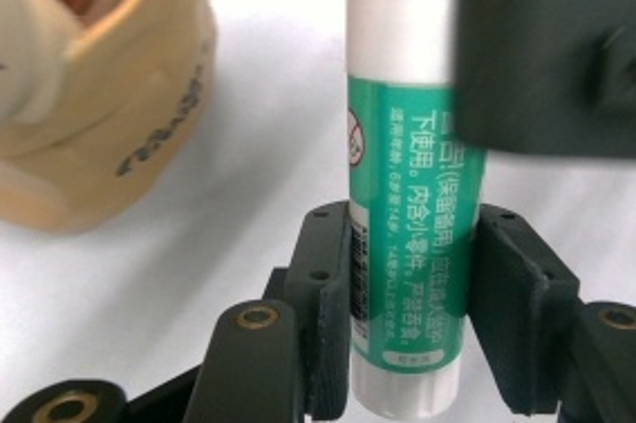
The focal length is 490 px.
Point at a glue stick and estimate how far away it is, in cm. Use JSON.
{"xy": [417, 171], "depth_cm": 7.6}
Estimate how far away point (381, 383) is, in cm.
9.7
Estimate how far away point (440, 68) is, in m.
0.07
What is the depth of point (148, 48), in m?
0.09
